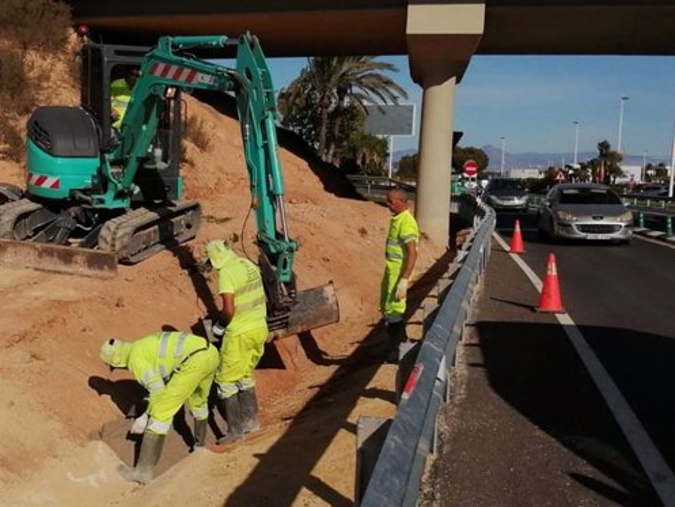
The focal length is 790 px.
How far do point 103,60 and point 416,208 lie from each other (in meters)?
12.4

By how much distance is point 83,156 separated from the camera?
11.9 m

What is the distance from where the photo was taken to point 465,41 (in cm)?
2011

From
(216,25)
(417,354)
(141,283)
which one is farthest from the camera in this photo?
(216,25)

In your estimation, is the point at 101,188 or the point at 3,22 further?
the point at 3,22

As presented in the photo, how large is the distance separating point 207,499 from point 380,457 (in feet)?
11.3

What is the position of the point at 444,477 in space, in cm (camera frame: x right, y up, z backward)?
(66, -139, -491)

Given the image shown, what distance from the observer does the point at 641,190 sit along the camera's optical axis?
241ft

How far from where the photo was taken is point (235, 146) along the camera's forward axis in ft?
84.7

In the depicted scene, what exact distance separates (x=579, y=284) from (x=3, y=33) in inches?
807

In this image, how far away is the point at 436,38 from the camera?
20.0m

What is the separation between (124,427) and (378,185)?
3893 cm

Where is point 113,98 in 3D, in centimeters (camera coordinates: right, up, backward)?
(-339, 234, -1185)

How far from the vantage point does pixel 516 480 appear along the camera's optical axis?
4891mm

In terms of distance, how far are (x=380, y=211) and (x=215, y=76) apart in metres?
13.0

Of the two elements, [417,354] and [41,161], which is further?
[41,161]

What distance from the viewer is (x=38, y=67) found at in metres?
24.8

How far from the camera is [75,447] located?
706cm

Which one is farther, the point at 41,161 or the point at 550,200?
the point at 550,200

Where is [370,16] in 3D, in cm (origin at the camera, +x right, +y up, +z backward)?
(88, 639, -2136)

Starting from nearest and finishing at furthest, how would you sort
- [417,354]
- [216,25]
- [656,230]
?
[417,354] → [216,25] → [656,230]

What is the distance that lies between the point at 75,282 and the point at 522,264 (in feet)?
31.2

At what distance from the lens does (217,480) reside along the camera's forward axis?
6347 millimetres
